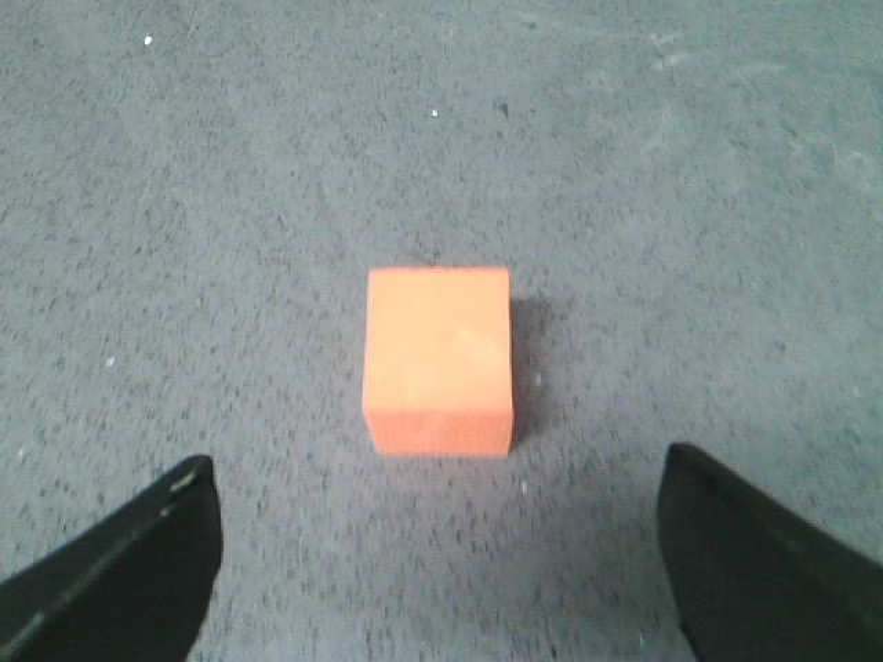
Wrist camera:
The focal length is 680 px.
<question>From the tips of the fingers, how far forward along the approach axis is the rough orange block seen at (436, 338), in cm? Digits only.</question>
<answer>15.7</answer>
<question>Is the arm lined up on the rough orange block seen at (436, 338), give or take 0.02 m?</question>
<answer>No.</answer>
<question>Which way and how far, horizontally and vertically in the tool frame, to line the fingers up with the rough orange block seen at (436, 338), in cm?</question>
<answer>left by 0.4 and down by 3.5</answer>
